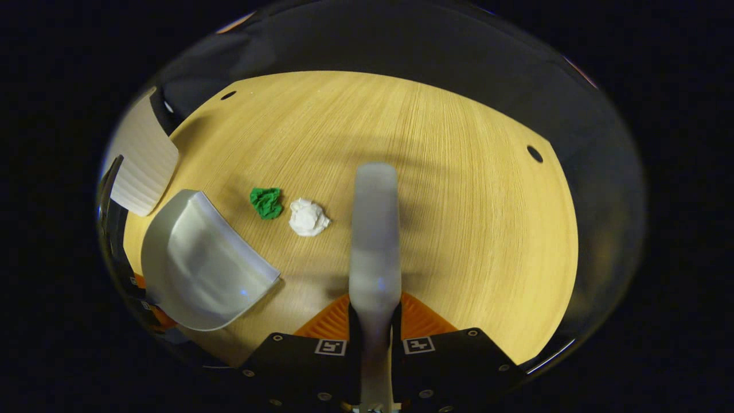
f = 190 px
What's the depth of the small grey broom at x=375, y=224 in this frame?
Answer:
11.7 centimeters
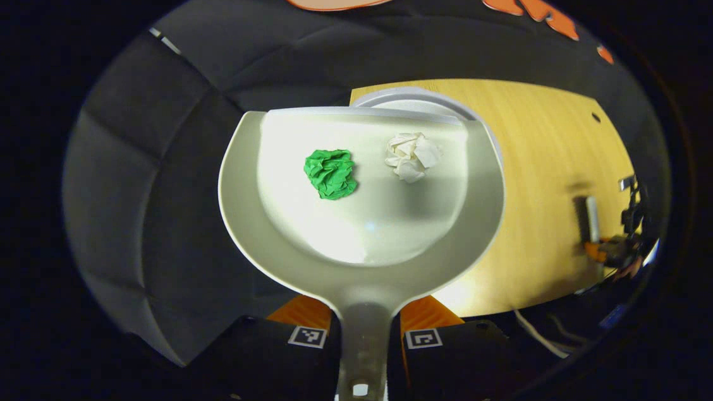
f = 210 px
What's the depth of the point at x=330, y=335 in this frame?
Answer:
6.8 centimeters
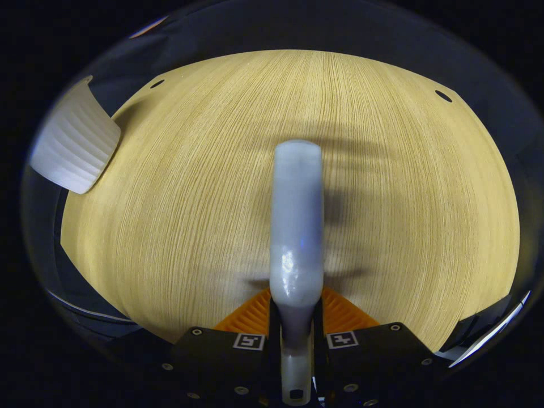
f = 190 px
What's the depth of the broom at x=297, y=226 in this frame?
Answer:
10.7 centimeters
